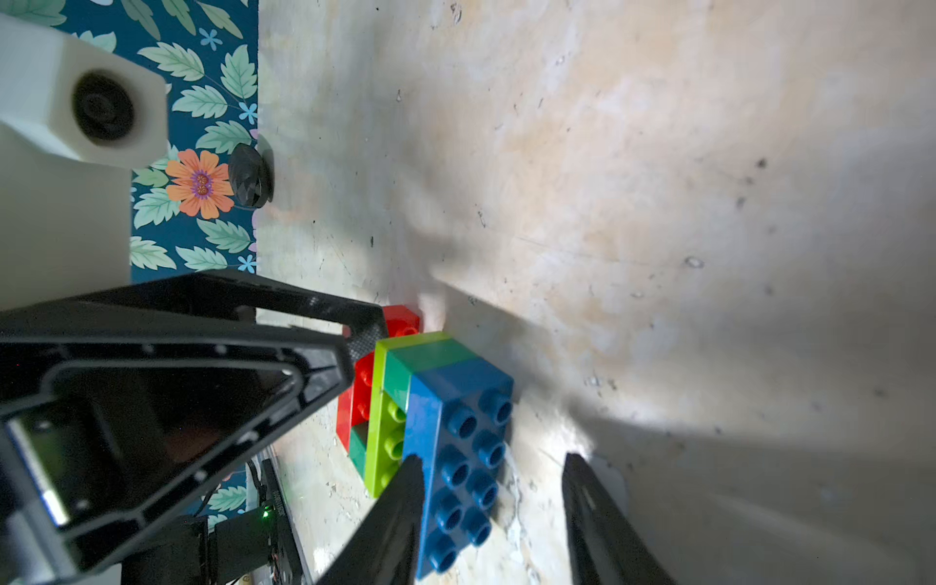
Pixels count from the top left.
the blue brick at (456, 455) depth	106 millimeters
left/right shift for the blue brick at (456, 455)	Left: 9 millimeters
